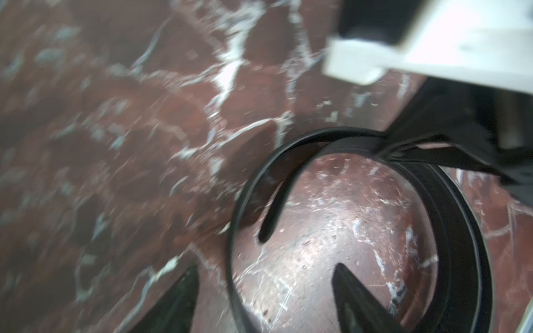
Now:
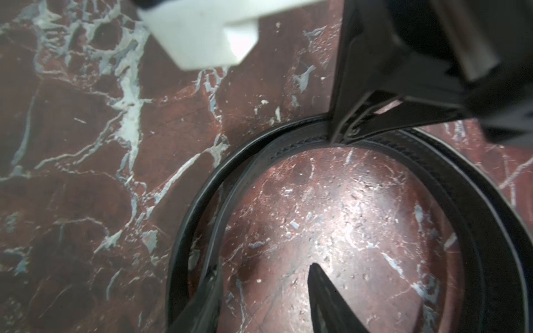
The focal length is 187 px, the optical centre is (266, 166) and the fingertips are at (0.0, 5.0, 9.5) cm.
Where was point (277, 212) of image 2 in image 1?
[310, 187]
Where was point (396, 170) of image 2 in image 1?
[403, 196]
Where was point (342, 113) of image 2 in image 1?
[400, 138]
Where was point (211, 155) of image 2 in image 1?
[276, 124]
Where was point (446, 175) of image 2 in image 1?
[449, 213]
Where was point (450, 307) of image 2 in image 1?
[409, 311]
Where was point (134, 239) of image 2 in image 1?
[203, 160]
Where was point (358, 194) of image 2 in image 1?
[371, 200]
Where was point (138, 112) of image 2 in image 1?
[235, 68]
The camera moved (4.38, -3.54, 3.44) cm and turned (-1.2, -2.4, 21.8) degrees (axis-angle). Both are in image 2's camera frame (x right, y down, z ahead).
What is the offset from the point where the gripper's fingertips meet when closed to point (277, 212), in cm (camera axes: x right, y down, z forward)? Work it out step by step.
Match in image 1: (310, 187)
Lens distortion: small
Corrected for the turn = (310, 187) rotated by (1.2, 2.4, -21.8) degrees = (322, 164)
Shift in y = 164 - 212 = -48 px
Pixels from centre = 164 - 166 = -2 px
Depth = (focal length * move down - pixels from centre * move ahead) / shift = (187 * (-3.54) - (-2) * 3.44) / (-48) = (-661.98 - (-6.88)) / (-48) = -655.1 / (-48) = 13.6 cm
Right of the camera = (x - centre x) * depth / focal length = (277 - 266) * 13.6 / 187 = 0.8 cm
Down from the camera = (y - centre y) * depth / focal length = (212 - 166) * 13.6 / 187 = 3.3 cm
Offset = (right, down, depth) - fingertips = (0.8, 3.3, 13.6) - (0.0, 5.0, 9.5) = (0.8, -1.7, 4.1) cm
Between the fingers? no
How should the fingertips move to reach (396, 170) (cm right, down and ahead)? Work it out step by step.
Match in image 1: (403, 196)
Lens distortion: small, but non-square pixels can throw off triangulation
Depth by eye: about 15.7 cm
Right of the camera = (x - centre x) * depth / focal length = (396 - 266) * 15.7 / 187 = 10.9 cm
Down from the camera = (y - centre y) * depth / focal length = (170 - 166) * 15.7 / 187 = 0.3 cm
Offset = (right, down, depth) - fingertips = (10.9, 0.3, 15.7) - (0.0, 5.0, 9.5) = (10.9, -4.7, 6.2) cm
Between the fingers? no
